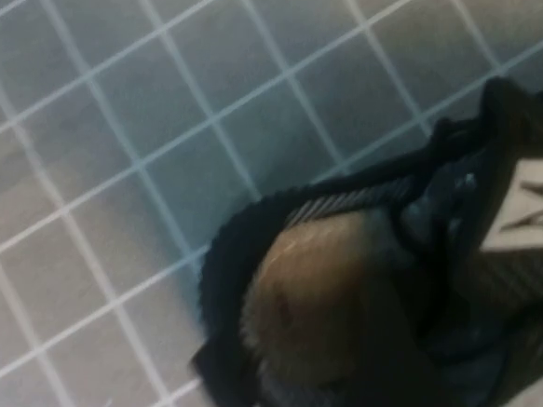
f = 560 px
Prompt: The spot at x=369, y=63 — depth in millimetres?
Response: Approximately 249 millimetres.

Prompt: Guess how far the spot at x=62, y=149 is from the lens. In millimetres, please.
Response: Approximately 252 millimetres.

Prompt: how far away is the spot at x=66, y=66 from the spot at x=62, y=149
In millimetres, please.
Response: Approximately 38 millimetres.

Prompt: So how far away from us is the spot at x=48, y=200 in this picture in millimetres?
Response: Approximately 251 millimetres.

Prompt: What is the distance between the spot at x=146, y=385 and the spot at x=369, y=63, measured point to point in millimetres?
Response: Approximately 171 millimetres.

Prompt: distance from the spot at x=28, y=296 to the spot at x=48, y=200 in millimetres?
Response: Approximately 43 millimetres.

